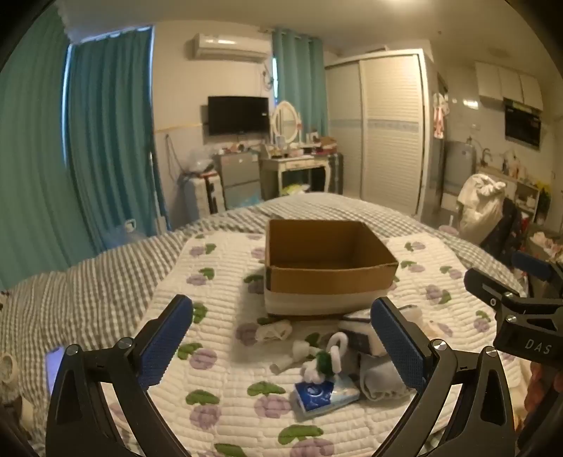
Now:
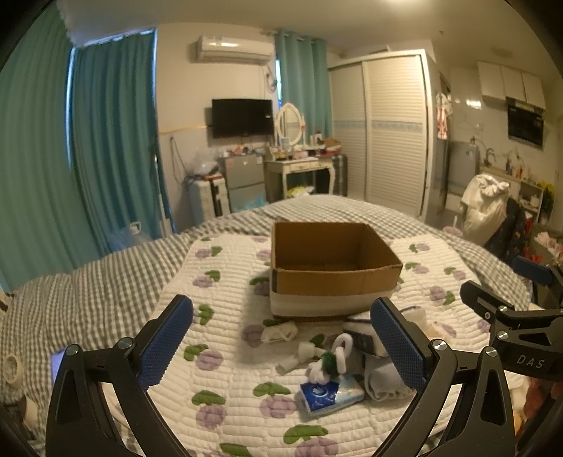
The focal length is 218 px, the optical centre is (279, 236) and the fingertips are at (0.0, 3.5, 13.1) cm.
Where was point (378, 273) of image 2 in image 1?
[373, 271]
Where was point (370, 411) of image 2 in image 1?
[366, 411]
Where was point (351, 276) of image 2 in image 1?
[346, 274]
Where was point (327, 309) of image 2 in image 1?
[322, 308]
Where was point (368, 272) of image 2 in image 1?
[364, 271]
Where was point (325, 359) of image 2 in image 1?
[320, 359]
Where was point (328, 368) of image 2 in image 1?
[323, 368]
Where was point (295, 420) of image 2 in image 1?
[290, 420]
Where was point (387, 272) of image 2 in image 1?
[383, 271]
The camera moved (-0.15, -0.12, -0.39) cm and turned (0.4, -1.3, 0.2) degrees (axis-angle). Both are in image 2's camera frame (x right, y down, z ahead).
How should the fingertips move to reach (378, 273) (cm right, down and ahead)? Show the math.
Match in image 1: (373, 271)
Lens distortion: small
Without the rotation = (373, 271) rotated by (-0.4, 1.3, -0.2) degrees = (379, 273)
Parallax in x = 379 − 378 = 1 px, too small to triangulate
Depth by eye ≈ 31.1 cm
Right of the camera ≈ 15.4 cm
Down from the camera ≈ 5.7 cm
Offset = (right, down, depth) − fingertips = (15.4, 5.7, 31.1) − (0.0, 3.5, 13.1) = (15.4, 2.2, 18.0) cm
Would the fingertips close on that exact spot? no
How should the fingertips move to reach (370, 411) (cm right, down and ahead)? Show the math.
Match in image 1: (366, 411)
Lens distortion: too large to triangulate
Depth by eye ≈ 18.4 cm
Right of the camera ≈ 11.2 cm
Down from the camera ≈ 21.4 cm
Offset = (right, down, depth) − fingertips = (11.2, 21.4, 18.4) − (0.0, 3.5, 13.1) = (11.2, 17.9, 5.3) cm
Would the fingertips close on that exact spot? no
